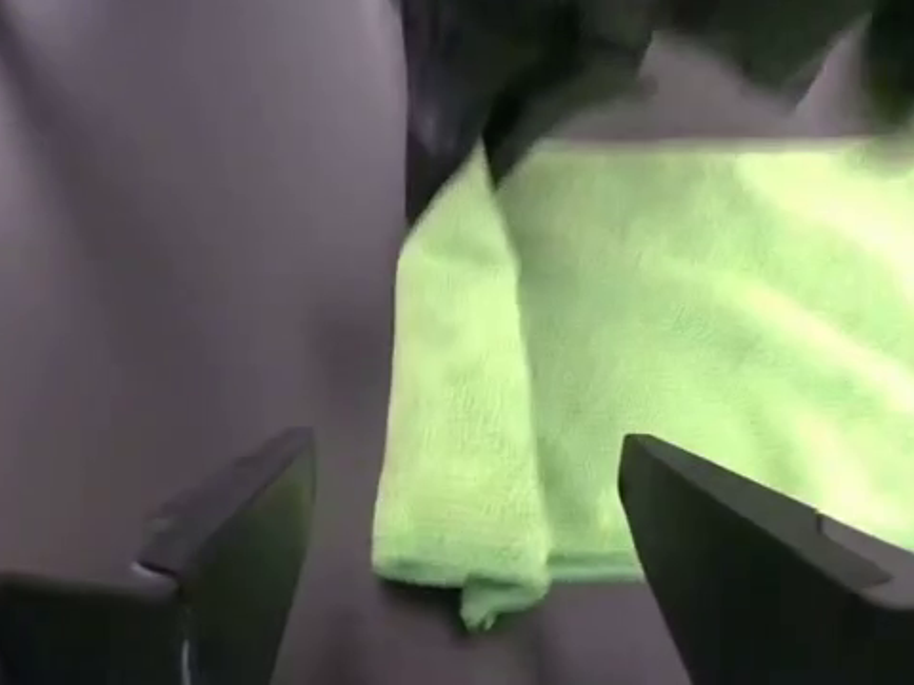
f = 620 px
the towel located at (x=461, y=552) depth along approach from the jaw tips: 1 in
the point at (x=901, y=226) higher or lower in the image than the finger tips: higher
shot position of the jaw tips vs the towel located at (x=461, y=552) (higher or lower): higher
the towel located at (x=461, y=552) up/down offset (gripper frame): down 2 in
